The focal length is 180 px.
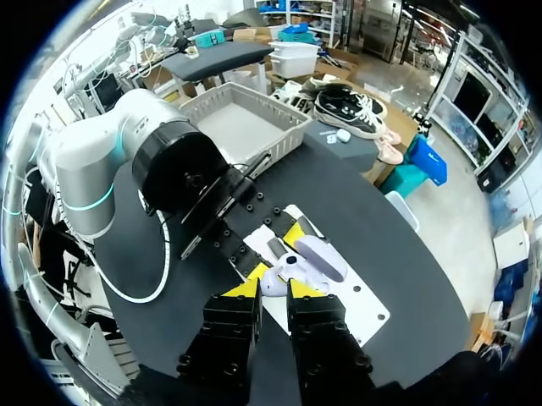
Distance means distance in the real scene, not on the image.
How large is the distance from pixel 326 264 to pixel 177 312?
1.024 ft

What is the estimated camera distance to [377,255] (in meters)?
0.30

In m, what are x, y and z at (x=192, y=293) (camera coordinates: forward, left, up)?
(0.286, 0.154, -0.152)

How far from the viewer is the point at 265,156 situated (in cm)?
16.8

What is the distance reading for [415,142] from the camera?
896mm

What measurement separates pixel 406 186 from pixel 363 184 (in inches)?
35.68

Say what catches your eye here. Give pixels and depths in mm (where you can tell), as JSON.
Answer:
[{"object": "open case", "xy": [320, 259], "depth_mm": 121}, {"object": "earbud", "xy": [276, 284]}]

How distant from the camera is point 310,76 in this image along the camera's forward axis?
4.227ft

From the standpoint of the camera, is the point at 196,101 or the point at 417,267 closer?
the point at 417,267

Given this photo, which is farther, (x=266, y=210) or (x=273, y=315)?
(x=273, y=315)

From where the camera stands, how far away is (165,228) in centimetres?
28.8

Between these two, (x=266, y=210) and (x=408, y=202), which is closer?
(x=266, y=210)

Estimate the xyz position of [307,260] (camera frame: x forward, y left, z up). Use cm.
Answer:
(13.3, -2.6, -3.7)

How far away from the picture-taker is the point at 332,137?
595 mm

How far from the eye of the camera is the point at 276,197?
0.36 metres

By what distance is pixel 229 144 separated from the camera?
432 millimetres

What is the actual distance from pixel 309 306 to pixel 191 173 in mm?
114

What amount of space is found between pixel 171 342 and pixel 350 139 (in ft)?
2.65
